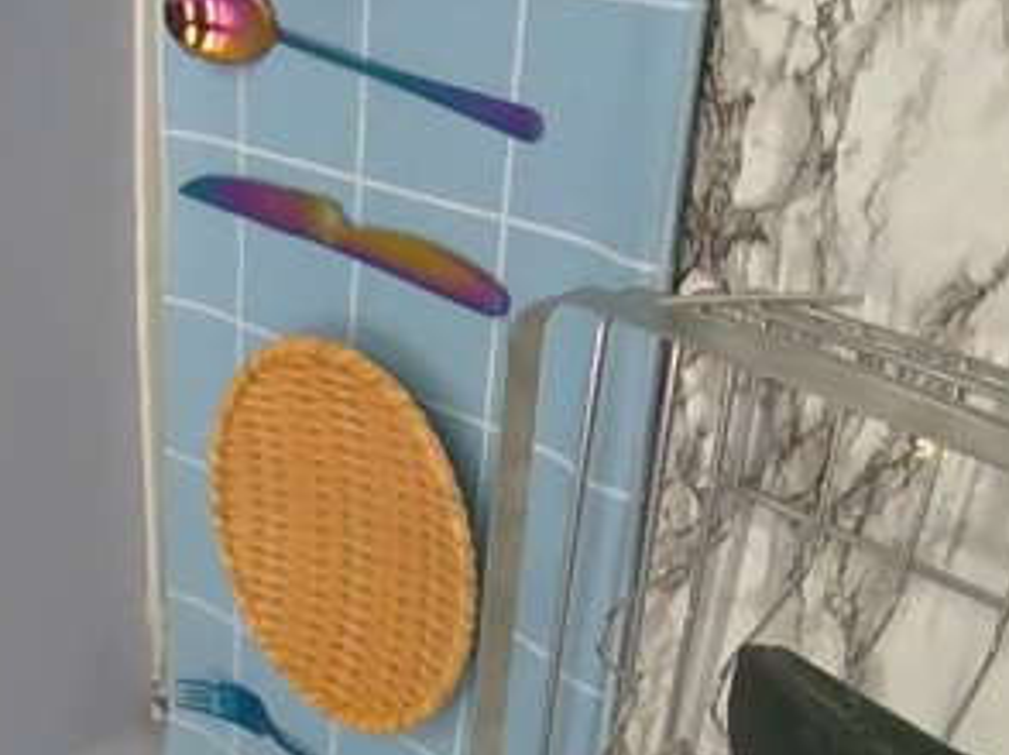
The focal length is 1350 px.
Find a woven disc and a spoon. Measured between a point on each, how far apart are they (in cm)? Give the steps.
Woven disc: at (341, 519), depth ≈ 60.4 cm
Spoon: at (217, 15), depth ≈ 56.9 cm
Offset across the image ≈ 22.0 cm
Depth offset = 60.4 − 56.9 = 3.5 cm
Straight-line distance = √(offset across the image² + depth offset²) = √(22.0² + 3.5²) = 22.3 cm
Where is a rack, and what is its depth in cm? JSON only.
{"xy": [996, 547], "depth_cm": 39.0}
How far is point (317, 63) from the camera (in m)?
0.558
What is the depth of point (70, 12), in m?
0.637
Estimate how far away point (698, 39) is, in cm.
41.6
